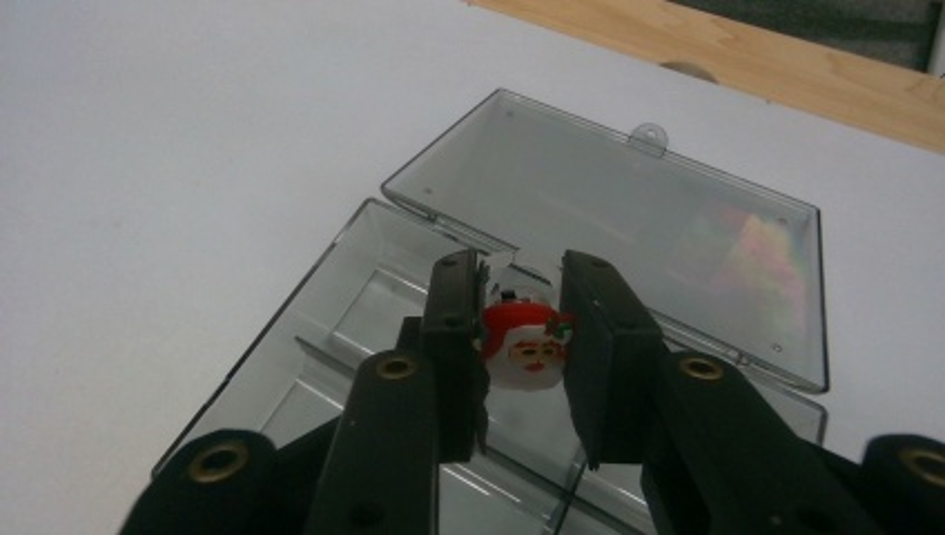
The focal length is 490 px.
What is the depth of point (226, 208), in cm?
25.2
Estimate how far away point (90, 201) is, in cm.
25.4
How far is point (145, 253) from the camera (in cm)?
24.0
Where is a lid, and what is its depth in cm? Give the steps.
Position in the image: (533, 181)
Edge pixels: (451, 128), (821, 309)
Apparent size = √((821 − 451)² + (309 − 128)²) = 412 px
Actual size ≈ 20.6 cm
Depth = focal length × actual size ÷ apparent size = 490 × 20.6 ÷ 412 = 24.5 cm
